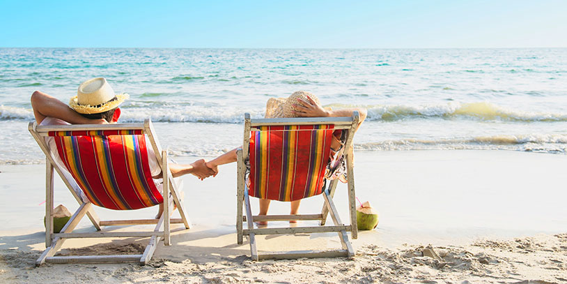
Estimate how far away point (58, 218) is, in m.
3.359
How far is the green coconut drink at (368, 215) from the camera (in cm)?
348.8
